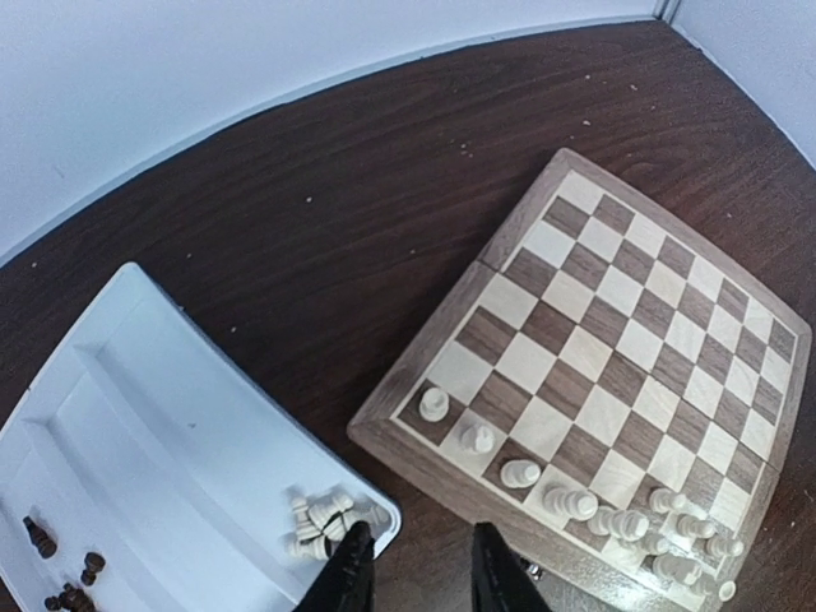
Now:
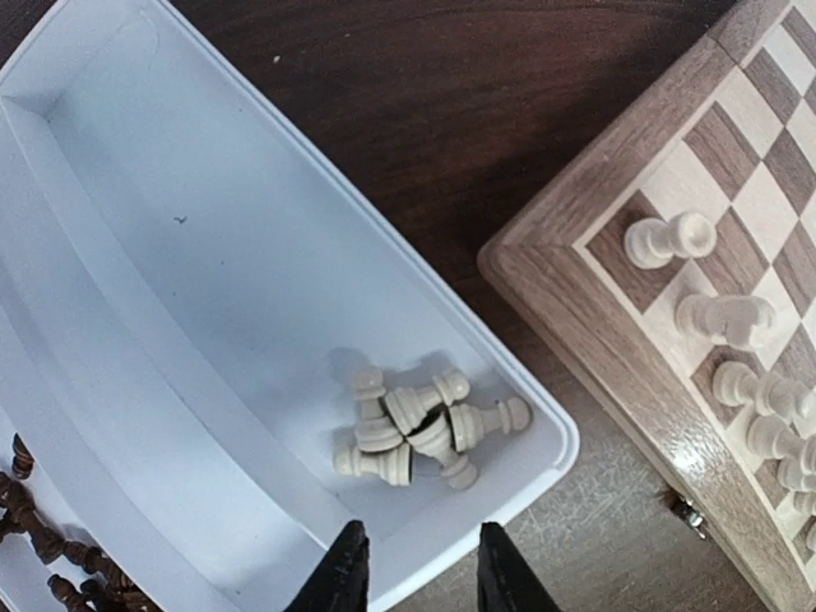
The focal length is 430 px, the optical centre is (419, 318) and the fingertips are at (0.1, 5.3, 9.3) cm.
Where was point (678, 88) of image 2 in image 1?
[450, 307]
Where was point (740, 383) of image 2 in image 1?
[524, 472]
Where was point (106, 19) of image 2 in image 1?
[127, 302]
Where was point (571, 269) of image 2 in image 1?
[391, 430]
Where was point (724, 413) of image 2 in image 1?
[518, 493]
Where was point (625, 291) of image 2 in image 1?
[425, 436]
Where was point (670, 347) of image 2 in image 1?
[462, 461]
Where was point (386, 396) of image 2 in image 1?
[309, 510]
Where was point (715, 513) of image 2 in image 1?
[544, 562]
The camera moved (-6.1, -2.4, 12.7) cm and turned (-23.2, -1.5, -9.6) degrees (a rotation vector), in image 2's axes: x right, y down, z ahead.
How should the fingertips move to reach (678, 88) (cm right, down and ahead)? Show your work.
In image 1: (450, 307)
Lens distortion: too large to triangulate
Depth by eye ≈ 12.6 cm
Right of the camera ≈ 9.8 cm
Down from the camera ≈ -8.6 cm
Offset = (right, down, depth) − fingertips = (9.8, -8.6, 12.6) − (0.1, 5.3, 9.3) = (9.7, -13.9, 3.3) cm
Would the fingertips close on that exact spot? no
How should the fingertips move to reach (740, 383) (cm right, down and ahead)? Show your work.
In image 1: (524, 472)
Lens distortion: too large to triangulate
Depth by eye ≈ 11.9 cm
Right of the camera ≈ 11.1 cm
Down from the camera ≈ 2.2 cm
Offset = (right, down, depth) − fingertips = (11.1, 2.2, 11.9) − (0.1, 5.3, 9.3) = (11.0, -3.1, 2.6) cm
Would the fingertips close on that exact spot? no
